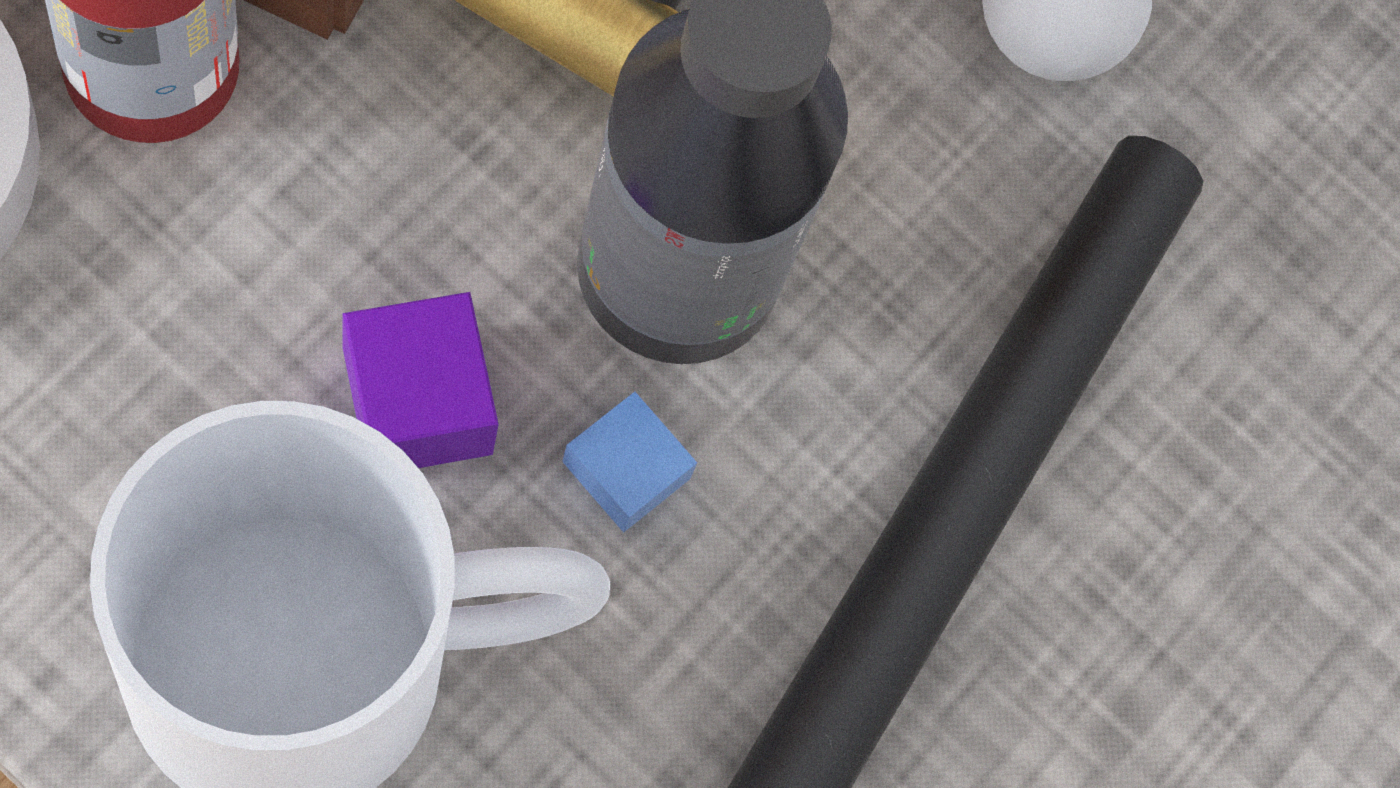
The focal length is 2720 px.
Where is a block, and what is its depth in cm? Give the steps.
Pixel: (629, 461)
Opposite edges: (595, 422), (663, 500)
Apparent span = sqrt((663 - 595)^2 + (500 - 422)^2) = 103 px
True span ≈ 2.5 cm
Distance = focal length * true span / apparent span = 2720 * 2.5 / 103 = 66.0 cm
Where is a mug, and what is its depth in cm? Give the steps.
Pixel: (299, 598)
Opposite edges: (131, 721), (429, 487)
Apparent span = sqrt((429 - 131)^2 + (721 - 487)^2) = 379 px
True span ≈ 8.4 cm
Distance = focal length * true span / apparent span = 2720 * 8.4 / 379 = 60.3 cm
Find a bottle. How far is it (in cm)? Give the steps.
Pixel: (710, 175)
Opposite edges: (601, 148), (821, 199)
Apparent span = sqrt((821 - 601)^2 + (199 - 148)^2) = 226 px
True span ≈ 5.1 cm
Distance = focal length * true span / apparent span = 2720 * 5.1 / 226 = 61.4 cm
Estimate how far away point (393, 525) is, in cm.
62.1
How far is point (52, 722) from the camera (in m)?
0.636
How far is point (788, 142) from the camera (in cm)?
58.0
